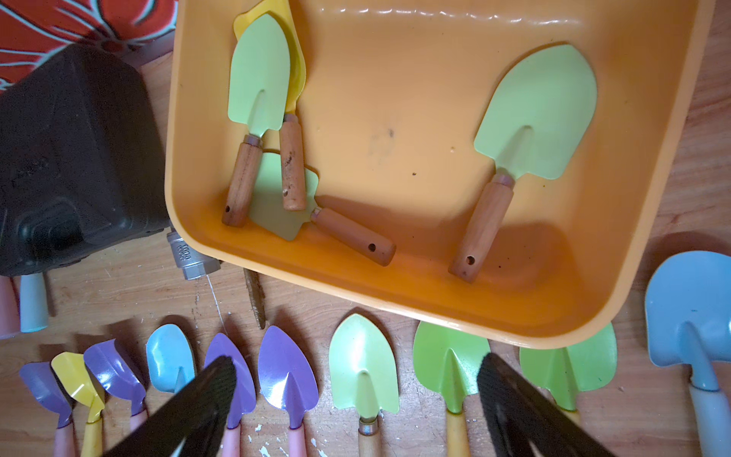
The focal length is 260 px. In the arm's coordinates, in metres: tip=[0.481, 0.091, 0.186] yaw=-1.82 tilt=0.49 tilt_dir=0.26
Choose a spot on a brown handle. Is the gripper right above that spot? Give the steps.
Brown handle: pixel (351, 234)
Where the gripper would land: (396, 283)
Gap right in the image: about -0.043 m
Gap up in the image: about 0.035 m
Image right, in the arm's axes = (cos(yaw), sin(yaw)) = (cos(-1.82), sin(-1.82)) = (-0.247, -0.969)
Image up, in the arm's axes = (-sin(yaw), cos(yaw)) = (0.969, -0.247)
Move = gap right * image right + gap up * image up = -0.043 * (-0.247, -0.969) + 0.035 * (0.969, -0.247) = (0.045, 0.033) m
Target = tip + move = (0.481, 0.091) + (0.045, 0.033) = (0.526, 0.124) m
Length of the move = sqrt(0.045^2 + 0.033^2) = 0.056 m
Lined up (within 0.02 m)? 0.056 >= 0.02, so no
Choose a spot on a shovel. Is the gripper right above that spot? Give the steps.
Shovel: pixel (539, 115)
Where the gripper would land: (396, 283)
Gap right in the image: about 0.112 m
Gap up in the image: about 0.130 m
Image right, in the arm's axes = (cos(yaw), sin(yaw)) = (cos(-1.82), sin(-1.82)) = (-0.247, -0.969)
Image up, in the arm's axes = (-sin(yaw), cos(yaw)) = (0.969, -0.247)
Move = gap right * image right + gap up * image up = 0.112 * (-0.247, -0.969) + 0.130 * (0.969, -0.247) = (0.098, -0.141) m
Target = tip + move = (0.481, 0.091) + (0.098, -0.141) = (0.579, -0.050) m
Length of the move = sqrt(0.098^2 + (-0.141)^2) = 0.172 m
Lined up (within 0.02 m)? 0.172 >= 0.02, so no
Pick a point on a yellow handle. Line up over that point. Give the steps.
Yellow handle: pixel (458, 443)
Where the gripper would land: (396, 283)
Gap right in the image: about 0.054 m
Gap up in the image: about -0.144 m
Image right, in the arm's axes = (cos(yaw), sin(yaw)) = (cos(-1.82), sin(-1.82)) = (-0.247, -0.969)
Image up, in the arm's axes = (-sin(yaw), cos(yaw)) = (0.969, -0.247)
Move = gap right * image right + gap up * image up = 0.054 * (-0.247, -0.969) + (-0.144) * (0.969, -0.247) = (-0.153, -0.017) m
Target = tip + move = (0.481, 0.091) + (-0.153, -0.017) = (0.328, 0.074) m
Length of the move = sqrt((-0.153)^2 + (-0.017)^2) = 0.154 m
Lined up before the move (within 0.02 m)? 0.154 >= 0.02, so no
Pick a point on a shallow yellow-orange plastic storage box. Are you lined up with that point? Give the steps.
Shallow yellow-orange plastic storage box: pixel (407, 62)
Where the gripper would land: (396, 283)
Gap right in the image: about 0.005 m
Gap up in the image: about 0.182 m
Image right, in the arm's axes = (cos(yaw), sin(yaw)) = (cos(-1.82), sin(-1.82)) = (-0.247, -0.969)
Image up, in the arm's axes = (-sin(yaw), cos(yaw)) = (0.969, -0.247)
Move = gap right * image right + gap up * image up = 0.005 * (-0.247, -0.969) + 0.182 * (0.969, -0.247) = (0.175, -0.050) m
Target = tip + move = (0.481, 0.091) + (0.175, -0.050) = (0.656, 0.041) m
Length of the move = sqrt(0.175^2 + (-0.050)^2) = 0.182 m
Lined up (within 0.02 m)? 0.182 >= 0.02, so no
